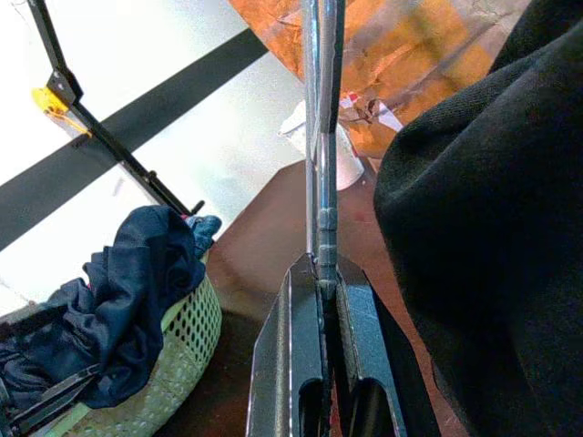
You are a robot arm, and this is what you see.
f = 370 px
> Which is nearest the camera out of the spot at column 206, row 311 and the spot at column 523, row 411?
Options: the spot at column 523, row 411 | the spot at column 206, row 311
the spot at column 523, row 411
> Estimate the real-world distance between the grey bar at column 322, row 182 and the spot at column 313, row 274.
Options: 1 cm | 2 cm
2 cm
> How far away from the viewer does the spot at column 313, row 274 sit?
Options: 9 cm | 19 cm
9 cm
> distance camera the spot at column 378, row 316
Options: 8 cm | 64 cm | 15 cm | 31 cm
8 cm
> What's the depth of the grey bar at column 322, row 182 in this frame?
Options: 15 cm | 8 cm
8 cm
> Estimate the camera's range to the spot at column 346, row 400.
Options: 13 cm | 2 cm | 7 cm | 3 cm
7 cm
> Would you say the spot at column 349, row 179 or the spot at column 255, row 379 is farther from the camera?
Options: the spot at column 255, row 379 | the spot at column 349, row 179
the spot at column 349, row 179
